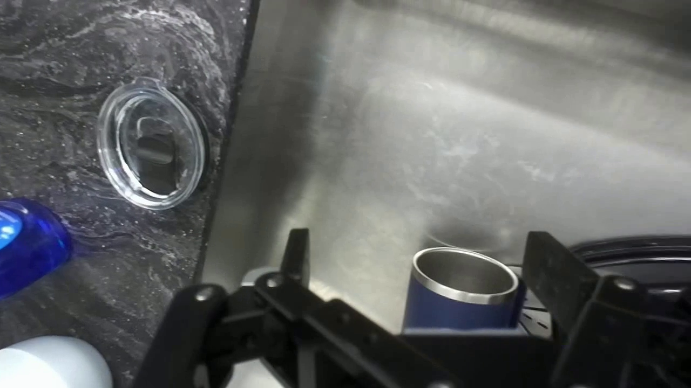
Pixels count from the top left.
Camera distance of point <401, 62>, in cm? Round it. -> 35 cm.
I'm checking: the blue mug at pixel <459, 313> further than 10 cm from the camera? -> Yes.
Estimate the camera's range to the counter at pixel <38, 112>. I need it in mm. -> 328 mm.
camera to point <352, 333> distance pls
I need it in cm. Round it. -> 9 cm.
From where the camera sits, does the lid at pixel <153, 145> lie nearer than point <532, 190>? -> Yes.
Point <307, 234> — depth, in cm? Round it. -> 15 cm.
